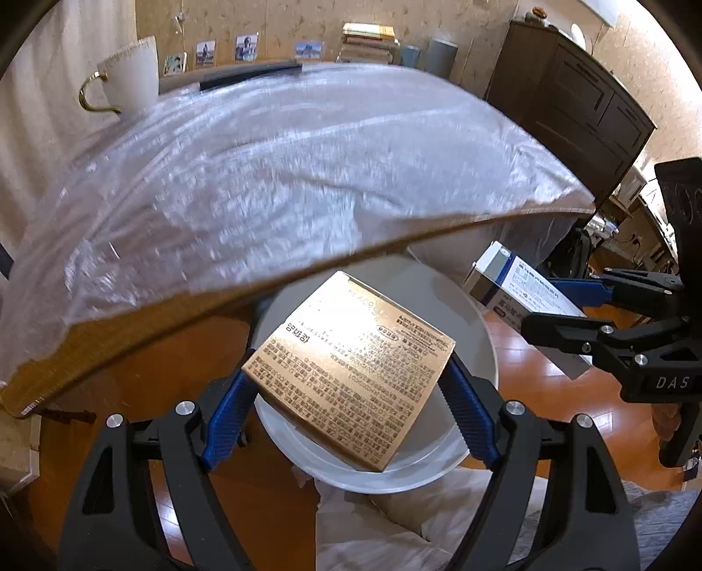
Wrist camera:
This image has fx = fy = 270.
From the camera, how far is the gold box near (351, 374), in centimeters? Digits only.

8.2

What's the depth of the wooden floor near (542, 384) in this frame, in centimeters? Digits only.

98.0

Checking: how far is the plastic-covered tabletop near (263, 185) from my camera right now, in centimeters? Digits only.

15.7

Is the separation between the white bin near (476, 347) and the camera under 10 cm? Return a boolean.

false

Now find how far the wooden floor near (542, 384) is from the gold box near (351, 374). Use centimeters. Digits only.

136.8

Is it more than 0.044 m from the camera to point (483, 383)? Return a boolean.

true

